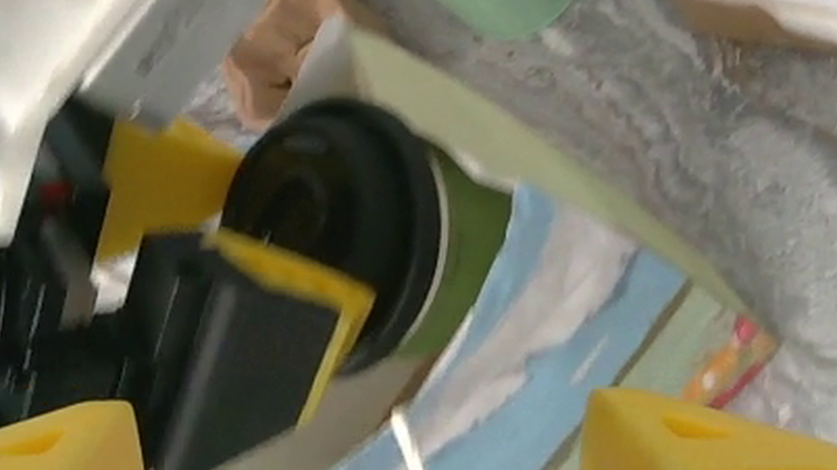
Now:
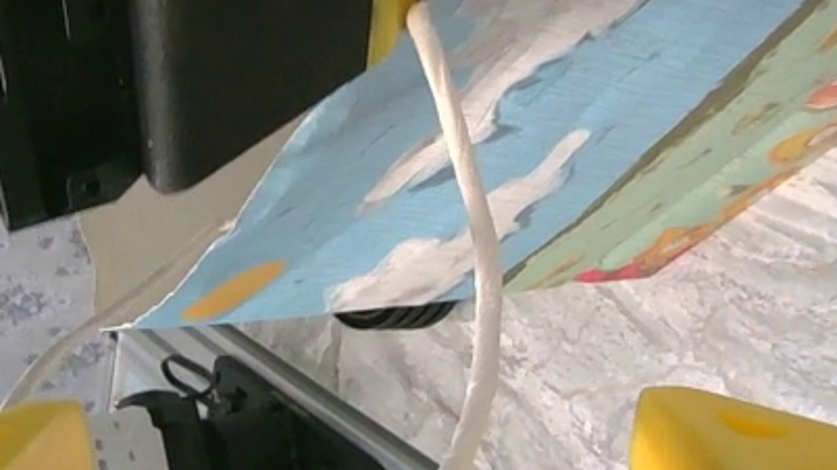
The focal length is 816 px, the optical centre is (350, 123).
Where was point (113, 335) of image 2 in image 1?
out of view
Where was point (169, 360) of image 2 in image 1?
out of view
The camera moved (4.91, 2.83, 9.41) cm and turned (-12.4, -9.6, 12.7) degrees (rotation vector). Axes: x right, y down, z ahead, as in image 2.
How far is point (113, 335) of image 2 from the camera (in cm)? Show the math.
In image 1: out of view, so can't triangulate
Estimated depth ~ 83.3 cm
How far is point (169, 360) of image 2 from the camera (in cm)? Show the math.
In image 1: out of view, so can't triangulate
Estimated depth ~ 72.0 cm
